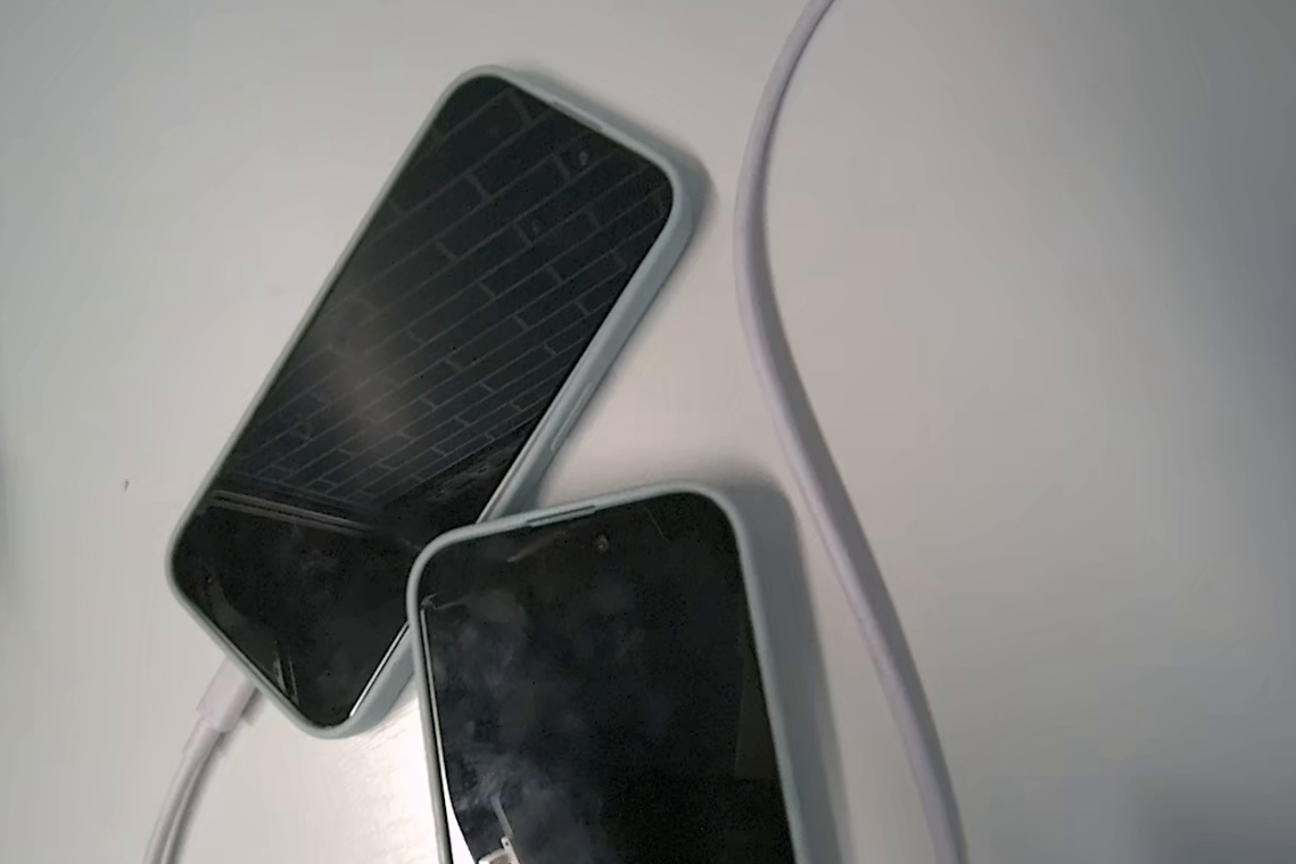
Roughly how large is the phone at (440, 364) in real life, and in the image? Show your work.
True size ≈ 15.3 cm
Endpoints: (248, 666), (601, 113)
Size in pixels = √((601 - 248)² + (666 - 113)²) = 656 px
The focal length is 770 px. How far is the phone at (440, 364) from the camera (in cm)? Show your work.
Depth = focal length · true size / size in pixels = 770 · 15.3 / 656 = 18.0 cm
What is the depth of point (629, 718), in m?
0.162
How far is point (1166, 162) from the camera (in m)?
0.156
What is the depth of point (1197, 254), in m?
0.152
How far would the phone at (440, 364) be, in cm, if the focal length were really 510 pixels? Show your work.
Depth = focal length · true size / size in pixels = 510 · 15.3 / 656 = 11.9 cm
